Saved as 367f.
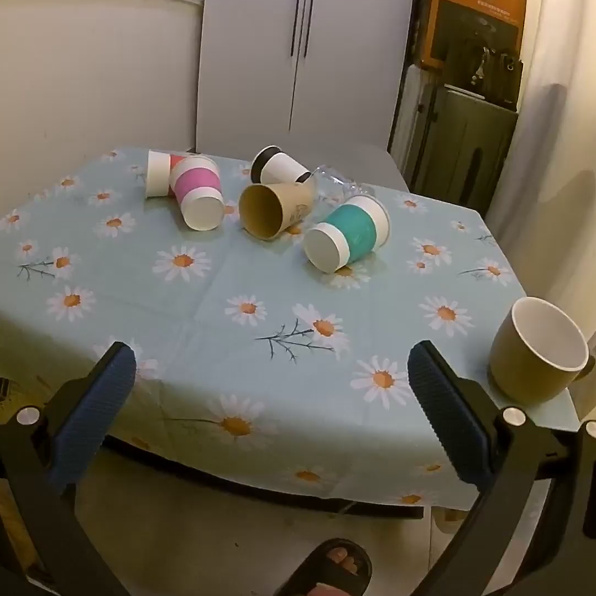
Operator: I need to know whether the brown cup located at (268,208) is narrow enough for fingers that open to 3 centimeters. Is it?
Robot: no
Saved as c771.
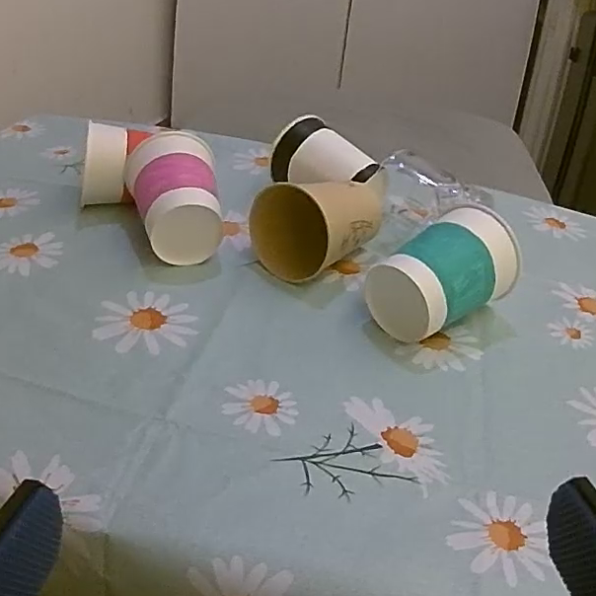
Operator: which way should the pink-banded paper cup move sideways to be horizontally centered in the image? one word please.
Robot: right
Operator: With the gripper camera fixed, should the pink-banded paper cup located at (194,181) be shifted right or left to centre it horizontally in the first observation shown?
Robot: right
